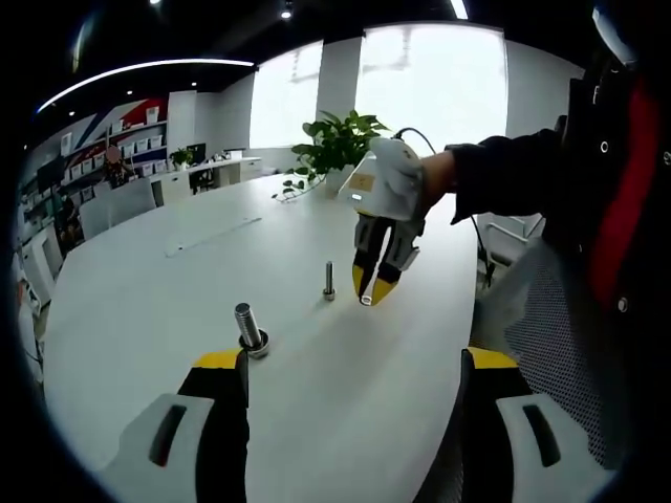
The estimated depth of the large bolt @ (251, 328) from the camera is 20 centimeters.
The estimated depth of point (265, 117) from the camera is 308 centimeters.
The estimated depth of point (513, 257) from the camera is 109 centimeters.
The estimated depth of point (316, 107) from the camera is 252 centimeters.
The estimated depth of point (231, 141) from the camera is 372 centimeters.
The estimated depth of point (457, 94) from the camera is 163 centimeters.
